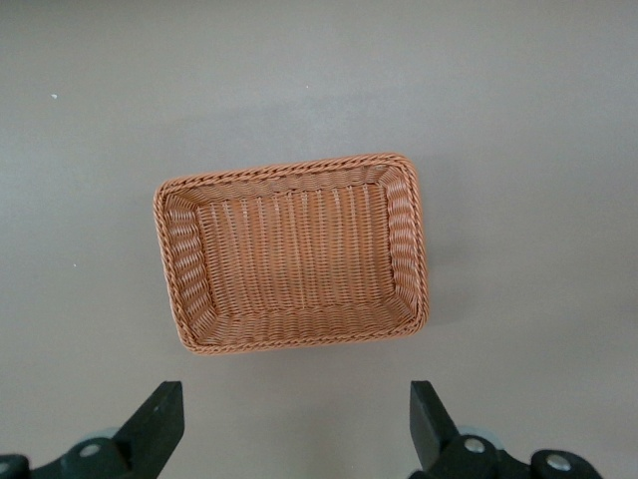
How long is it, the brown basket at (x=288, y=169)? No need to be exact. Spell it out. fourteen inches
Tell me how wide the brown basket at (x=288, y=169) is. No need to be exact. Spell it out. ten inches
how far away is the brown basket at (x=288, y=169) from the camera in this shot
No need to be exact. Spell it out. nineteen inches
